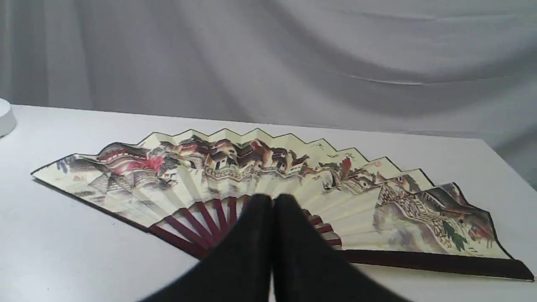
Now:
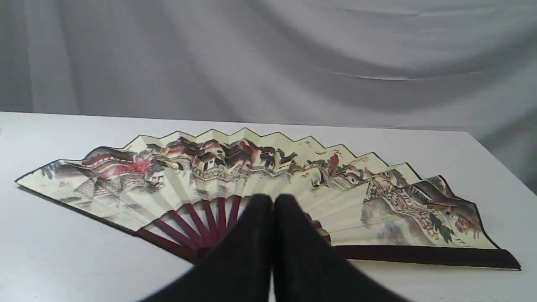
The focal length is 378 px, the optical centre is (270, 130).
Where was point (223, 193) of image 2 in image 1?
[235, 192]
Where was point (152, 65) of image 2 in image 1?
[166, 63]
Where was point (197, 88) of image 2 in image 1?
[210, 87]
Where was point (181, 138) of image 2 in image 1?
[194, 136]
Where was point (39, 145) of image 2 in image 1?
[55, 139]
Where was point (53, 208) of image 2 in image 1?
[68, 201]
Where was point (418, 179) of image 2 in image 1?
[431, 186]
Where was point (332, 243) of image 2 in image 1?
[343, 247]
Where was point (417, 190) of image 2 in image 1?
[430, 197]
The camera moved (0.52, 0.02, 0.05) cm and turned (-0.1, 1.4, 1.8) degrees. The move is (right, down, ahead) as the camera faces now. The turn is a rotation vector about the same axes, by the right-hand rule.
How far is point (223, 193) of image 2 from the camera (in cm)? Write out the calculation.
In image 1: (235, 192)
Lens distortion: small
Corrected for the turn = (235, 192) rotated by (0.1, -1.4, -1.8) degrees = (228, 193)
Parallax in x = 228 - 223 = 5 px, too small to triangulate
Depth by eye ≈ 48.2 cm
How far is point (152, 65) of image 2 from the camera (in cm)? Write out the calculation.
In image 1: (166, 63)
Lens distortion: small
Corrected for the turn = (166, 63) rotated by (0.1, -1.4, -1.8) degrees = (154, 65)
Parallax in x = 154 - 152 = 2 px, too small to triangulate
Depth by eye ≈ 139.5 cm
